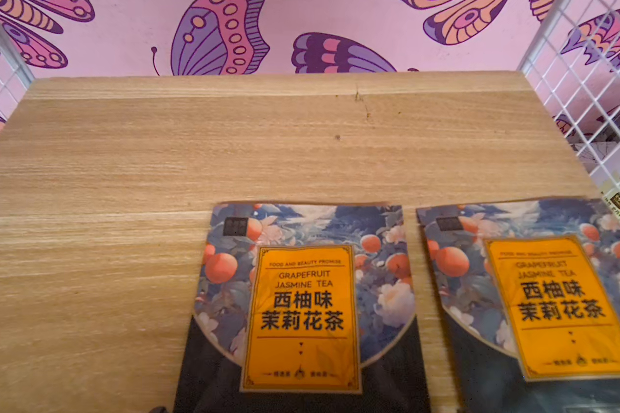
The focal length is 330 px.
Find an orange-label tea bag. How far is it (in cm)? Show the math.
Position in the image: (301, 355)
Edges: (300, 391), (303, 247)
Apparent size = √((303 - 300)² + (391 - 247)²) = 144 px
Real size ≈ 4.9 cm
Depth = focal length · real size / apparent size = 330 · 4.9 / 144 = 11.2 cm
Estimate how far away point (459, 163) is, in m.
0.159
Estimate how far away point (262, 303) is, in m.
0.118
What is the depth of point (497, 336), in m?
0.110
